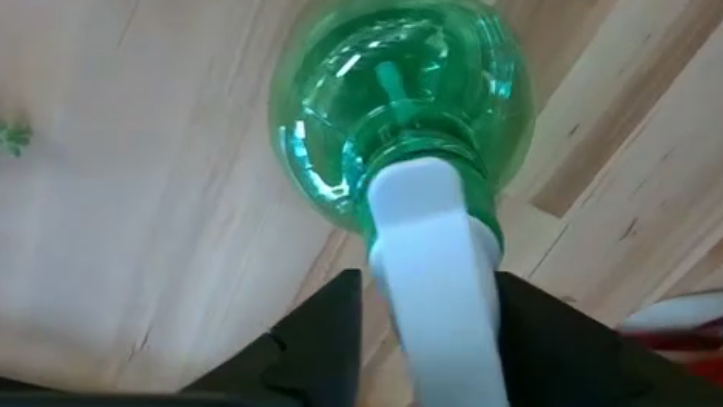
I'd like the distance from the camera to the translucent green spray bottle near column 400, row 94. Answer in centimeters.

Somewhere near 11.1 cm.

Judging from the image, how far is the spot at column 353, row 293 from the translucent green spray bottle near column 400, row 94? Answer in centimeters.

Looks like 4.6 cm.

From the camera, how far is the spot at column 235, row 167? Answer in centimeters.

I'd estimate 22.5 cm.

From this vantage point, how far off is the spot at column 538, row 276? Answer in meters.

Roughly 0.265 m from the viewpoint.

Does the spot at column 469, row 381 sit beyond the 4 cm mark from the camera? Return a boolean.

True

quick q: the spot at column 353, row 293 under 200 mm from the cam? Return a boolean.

True

